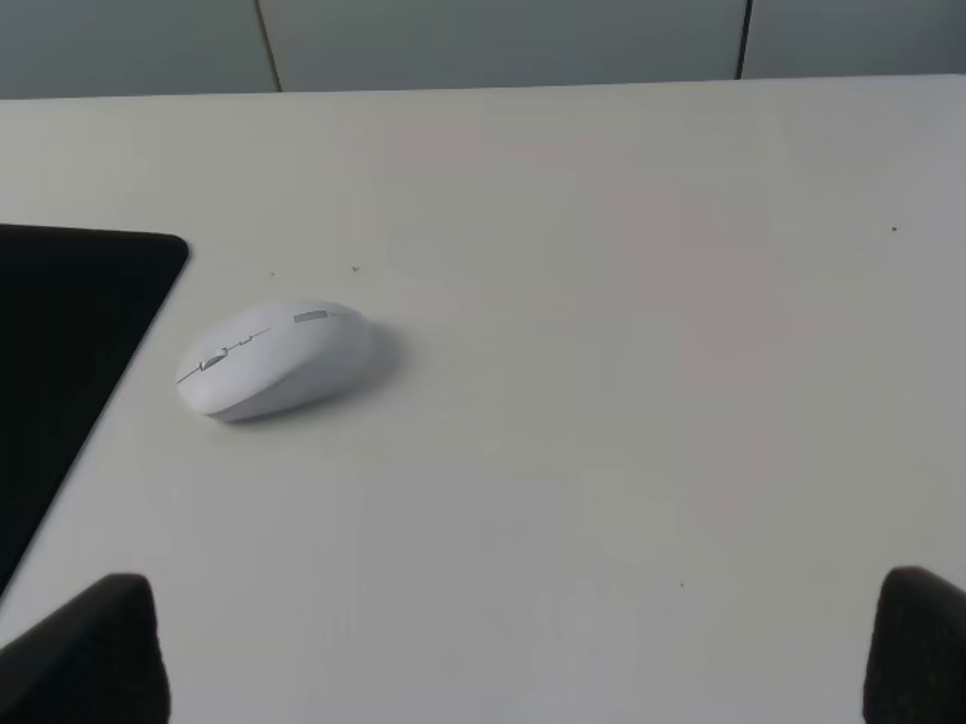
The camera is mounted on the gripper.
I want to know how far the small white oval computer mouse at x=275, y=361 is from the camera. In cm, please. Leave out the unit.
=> 46.6
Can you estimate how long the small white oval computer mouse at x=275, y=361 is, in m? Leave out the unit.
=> 0.106
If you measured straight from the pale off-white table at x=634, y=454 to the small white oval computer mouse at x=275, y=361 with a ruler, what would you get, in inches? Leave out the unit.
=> 7.3
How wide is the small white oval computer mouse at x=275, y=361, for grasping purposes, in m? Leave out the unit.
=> 0.059
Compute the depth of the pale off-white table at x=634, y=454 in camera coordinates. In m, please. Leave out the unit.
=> 0.451
